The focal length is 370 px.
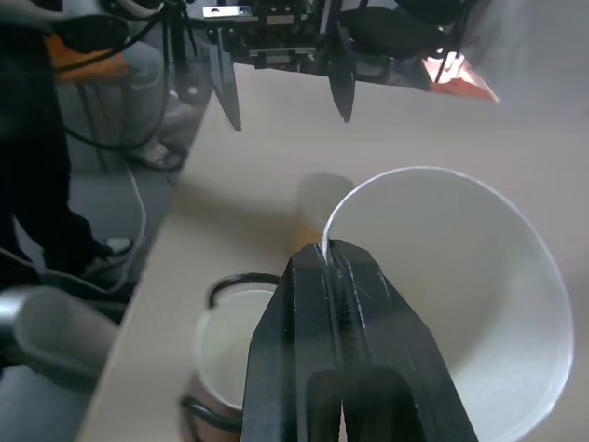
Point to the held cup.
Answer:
[453, 306]

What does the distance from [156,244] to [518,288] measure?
1.172ft

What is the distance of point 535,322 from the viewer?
0.321 ft

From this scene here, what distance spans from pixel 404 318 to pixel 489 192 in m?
0.054

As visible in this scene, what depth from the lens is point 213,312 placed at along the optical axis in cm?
22.3

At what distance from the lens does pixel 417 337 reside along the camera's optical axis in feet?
0.208

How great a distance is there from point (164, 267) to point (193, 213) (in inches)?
3.18

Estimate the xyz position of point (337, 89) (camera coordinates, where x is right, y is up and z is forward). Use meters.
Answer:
(0.030, 0.090, 0.254)

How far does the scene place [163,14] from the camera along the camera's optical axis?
1.148 feet

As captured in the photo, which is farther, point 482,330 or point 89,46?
point 89,46

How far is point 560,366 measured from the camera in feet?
0.287

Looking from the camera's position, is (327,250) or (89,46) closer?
(327,250)

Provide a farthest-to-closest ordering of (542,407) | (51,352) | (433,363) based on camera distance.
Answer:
1. (51,352)
2. (542,407)
3. (433,363)

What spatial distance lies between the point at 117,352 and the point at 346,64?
0.289 m

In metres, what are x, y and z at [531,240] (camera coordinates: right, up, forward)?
(0.064, -0.005, 0.100)

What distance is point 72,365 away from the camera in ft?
1.499

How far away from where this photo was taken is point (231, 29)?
241 mm

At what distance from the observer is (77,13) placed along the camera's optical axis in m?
0.302
